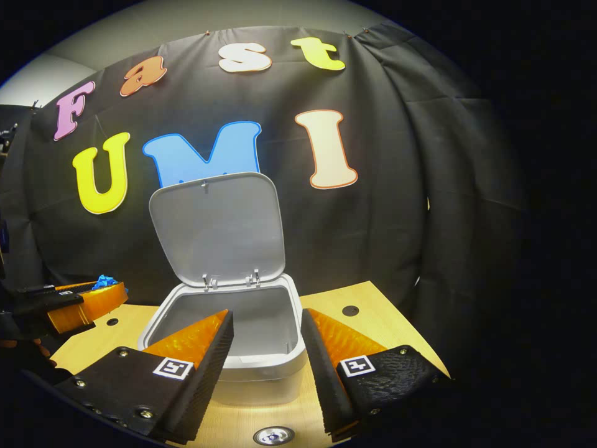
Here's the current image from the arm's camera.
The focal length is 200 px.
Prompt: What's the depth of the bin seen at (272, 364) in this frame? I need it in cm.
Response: 14cm

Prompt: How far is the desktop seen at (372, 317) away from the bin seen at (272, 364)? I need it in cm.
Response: 49cm

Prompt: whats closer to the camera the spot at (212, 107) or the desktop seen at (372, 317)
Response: the spot at (212, 107)

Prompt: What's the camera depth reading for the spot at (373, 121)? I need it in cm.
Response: 57cm

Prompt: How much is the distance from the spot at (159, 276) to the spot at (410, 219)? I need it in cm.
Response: 93cm

